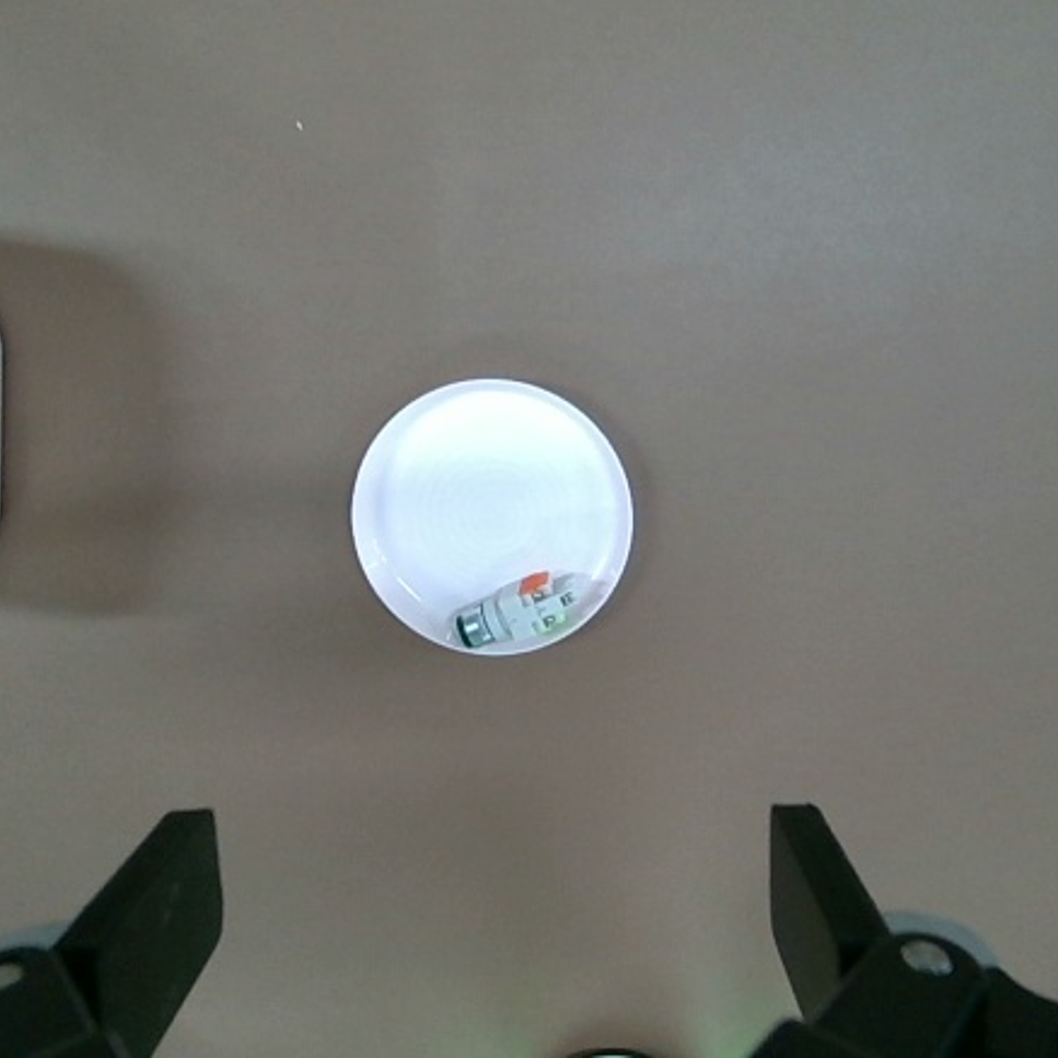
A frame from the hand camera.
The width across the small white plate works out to 0.184 meters.
